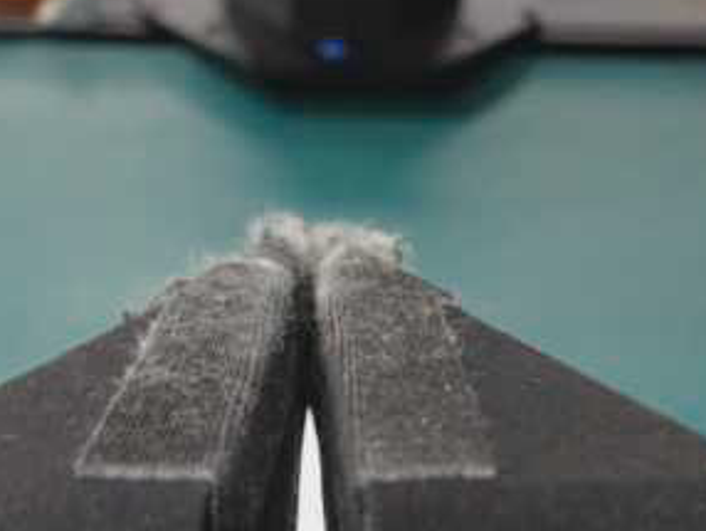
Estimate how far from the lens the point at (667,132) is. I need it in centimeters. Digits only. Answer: 73.0
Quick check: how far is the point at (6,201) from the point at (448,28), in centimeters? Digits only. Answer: 22.4
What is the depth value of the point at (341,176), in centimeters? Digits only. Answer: 68.9
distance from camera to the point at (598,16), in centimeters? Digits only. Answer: 81.1
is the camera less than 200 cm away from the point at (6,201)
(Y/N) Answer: Y
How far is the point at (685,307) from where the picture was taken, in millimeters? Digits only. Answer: 624
